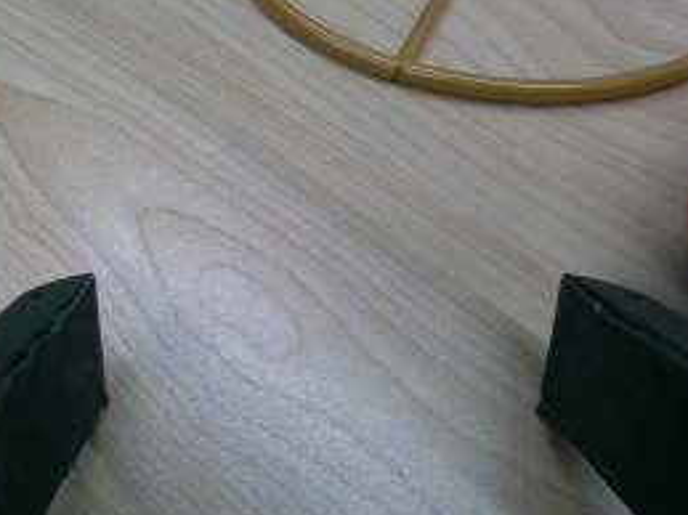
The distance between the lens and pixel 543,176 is 131 millimetres.
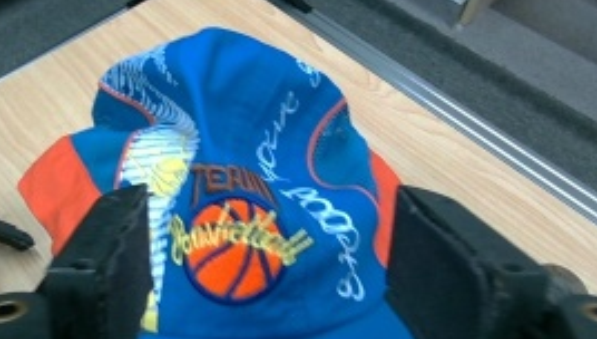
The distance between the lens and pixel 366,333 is 168 millimetres.
